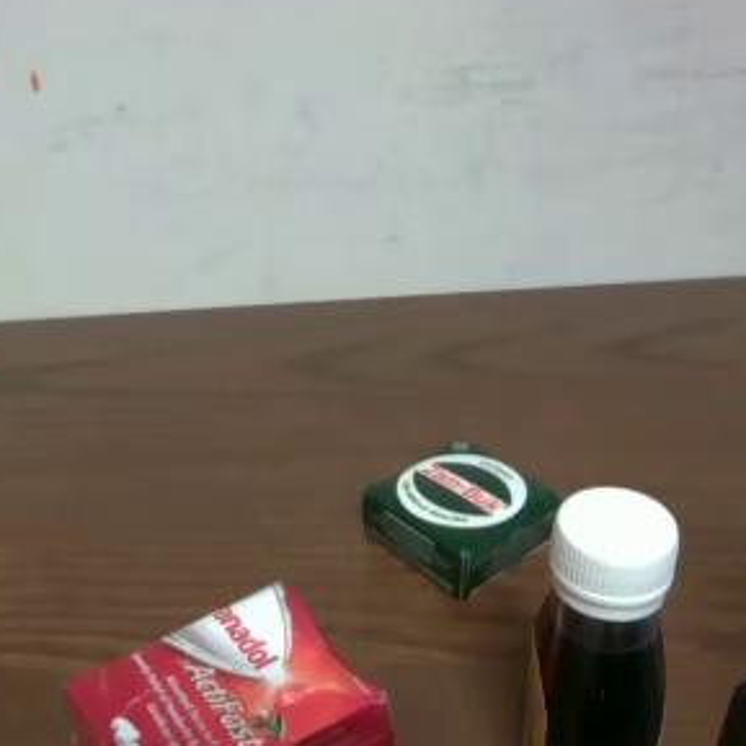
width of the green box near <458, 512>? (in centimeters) 6
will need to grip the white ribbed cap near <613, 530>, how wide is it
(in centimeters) 3
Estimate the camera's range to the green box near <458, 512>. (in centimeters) 36
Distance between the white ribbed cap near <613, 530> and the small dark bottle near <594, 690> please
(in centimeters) 4
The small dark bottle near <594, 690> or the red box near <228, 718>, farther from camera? red box
